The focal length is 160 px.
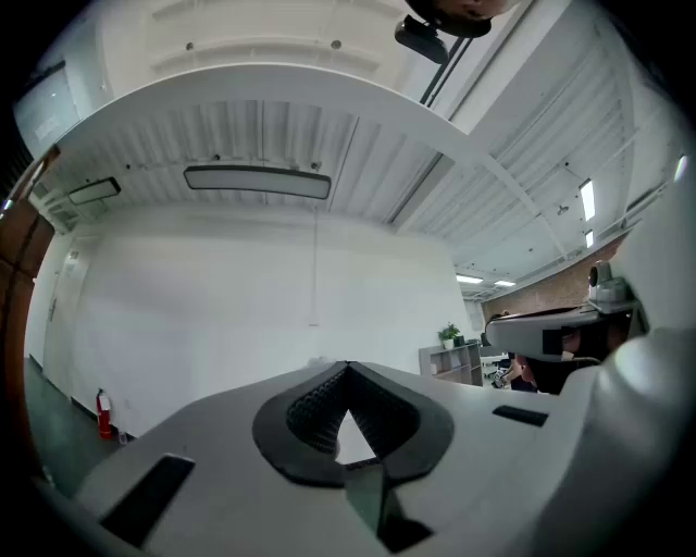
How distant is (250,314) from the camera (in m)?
1.20

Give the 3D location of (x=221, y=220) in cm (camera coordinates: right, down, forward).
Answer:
(-135.0, -62.2, 142.9)

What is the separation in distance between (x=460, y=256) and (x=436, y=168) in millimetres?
2325

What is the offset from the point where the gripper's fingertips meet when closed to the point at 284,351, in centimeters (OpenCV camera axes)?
(-51.2, 52.2, 106.8)

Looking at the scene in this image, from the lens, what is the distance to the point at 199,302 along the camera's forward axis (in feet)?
3.58

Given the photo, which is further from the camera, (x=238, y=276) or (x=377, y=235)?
(x=377, y=235)

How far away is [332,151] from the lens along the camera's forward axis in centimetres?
122.0

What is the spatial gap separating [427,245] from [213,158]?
2742 mm

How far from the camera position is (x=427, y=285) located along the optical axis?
1.91m

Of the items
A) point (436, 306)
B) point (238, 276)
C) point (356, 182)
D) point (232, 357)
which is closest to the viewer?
point (232, 357)

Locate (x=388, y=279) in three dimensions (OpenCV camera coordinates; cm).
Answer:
(43.9, 0.2, 175.9)

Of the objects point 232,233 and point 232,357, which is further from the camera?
point 232,233

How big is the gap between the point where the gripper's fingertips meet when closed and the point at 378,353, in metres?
1.46

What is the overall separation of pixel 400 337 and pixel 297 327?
98.1cm

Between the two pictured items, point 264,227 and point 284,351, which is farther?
point 264,227

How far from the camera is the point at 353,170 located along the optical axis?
1406mm

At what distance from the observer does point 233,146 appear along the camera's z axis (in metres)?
1.00

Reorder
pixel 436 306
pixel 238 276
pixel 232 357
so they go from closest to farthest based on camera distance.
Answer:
pixel 232 357 < pixel 238 276 < pixel 436 306

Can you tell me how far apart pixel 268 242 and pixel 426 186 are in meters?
1.71

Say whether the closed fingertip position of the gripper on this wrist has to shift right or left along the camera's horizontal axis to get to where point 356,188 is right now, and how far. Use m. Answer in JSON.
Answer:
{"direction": "right", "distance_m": 0.072}

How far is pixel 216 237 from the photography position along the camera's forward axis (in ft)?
4.42

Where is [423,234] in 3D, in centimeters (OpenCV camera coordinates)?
(113.4, -67.4, 231.0)

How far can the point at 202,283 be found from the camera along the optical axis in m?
1.16

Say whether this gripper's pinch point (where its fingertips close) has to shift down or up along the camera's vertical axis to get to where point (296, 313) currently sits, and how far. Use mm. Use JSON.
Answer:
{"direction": "down", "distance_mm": 242}

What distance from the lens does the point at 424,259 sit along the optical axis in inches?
82.01

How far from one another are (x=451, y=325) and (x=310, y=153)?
225.1 centimetres

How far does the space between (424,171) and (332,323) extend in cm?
173.7
